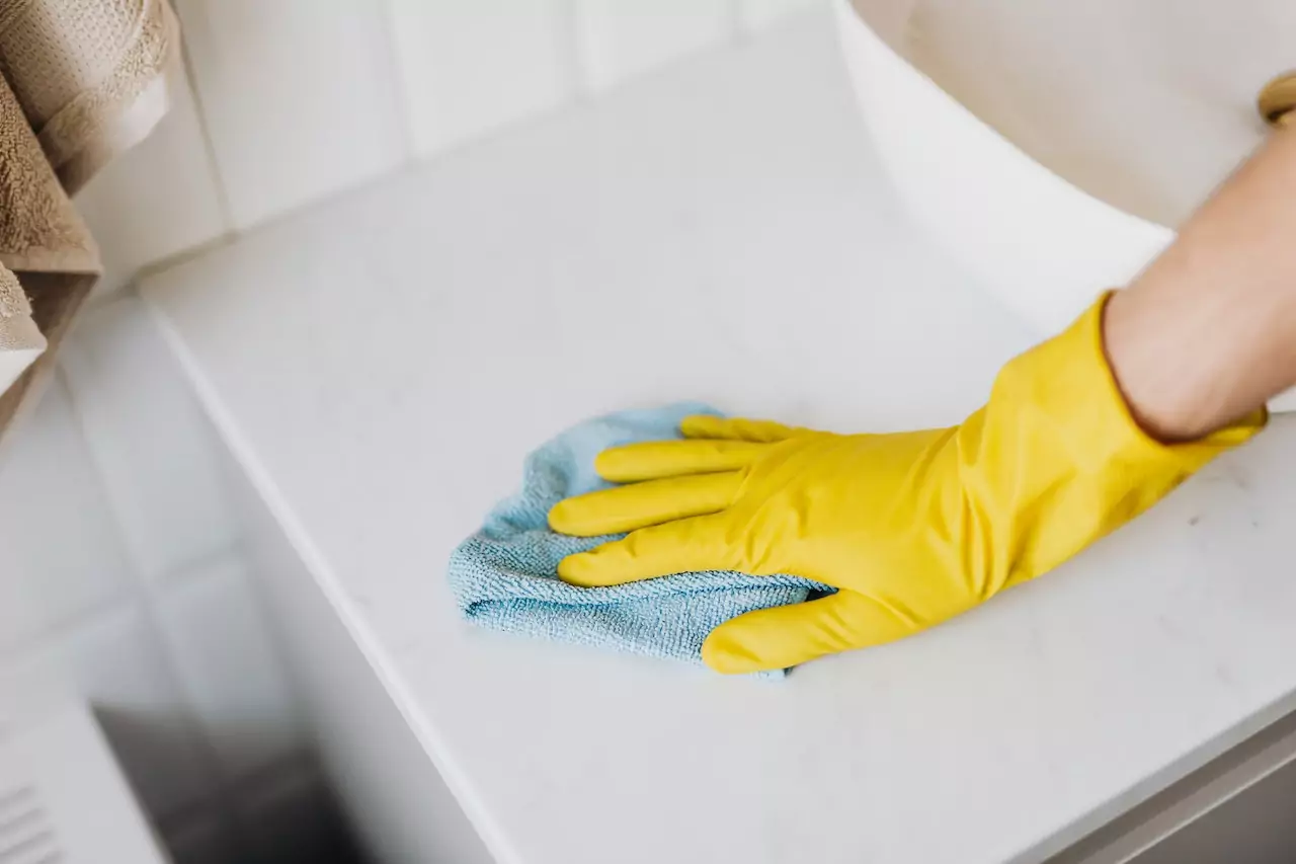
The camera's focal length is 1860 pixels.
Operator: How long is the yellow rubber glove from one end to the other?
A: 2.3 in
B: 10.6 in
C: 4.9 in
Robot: B
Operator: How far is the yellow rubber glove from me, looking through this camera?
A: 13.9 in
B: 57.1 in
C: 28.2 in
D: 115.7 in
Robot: C
